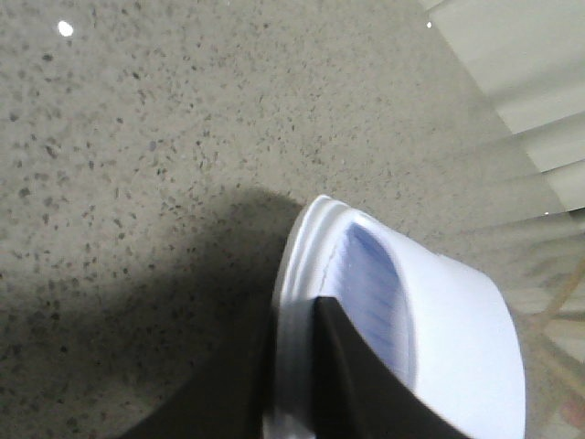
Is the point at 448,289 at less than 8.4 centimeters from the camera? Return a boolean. False
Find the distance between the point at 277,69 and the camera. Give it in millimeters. 225 millimeters
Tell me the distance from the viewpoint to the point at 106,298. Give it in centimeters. 13.3 centimeters
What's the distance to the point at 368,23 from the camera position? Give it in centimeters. 32.4 centimeters
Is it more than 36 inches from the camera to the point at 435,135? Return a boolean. False
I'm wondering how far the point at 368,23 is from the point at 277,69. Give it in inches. 5.2 inches
